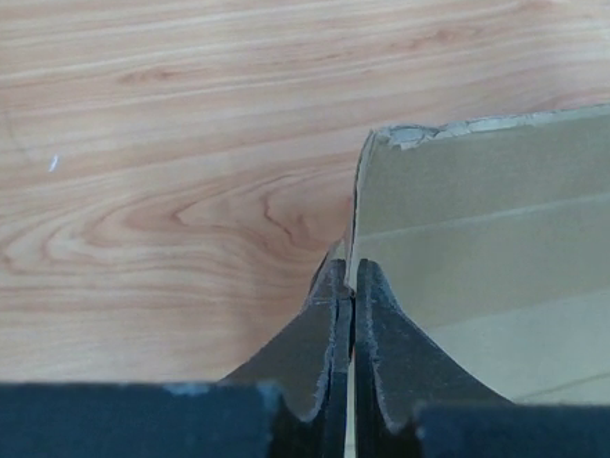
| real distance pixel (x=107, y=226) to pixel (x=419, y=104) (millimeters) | 161 |
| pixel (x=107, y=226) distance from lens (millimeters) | 270 |
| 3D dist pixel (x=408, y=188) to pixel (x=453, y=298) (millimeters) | 100 |
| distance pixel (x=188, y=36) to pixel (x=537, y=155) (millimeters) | 194 |
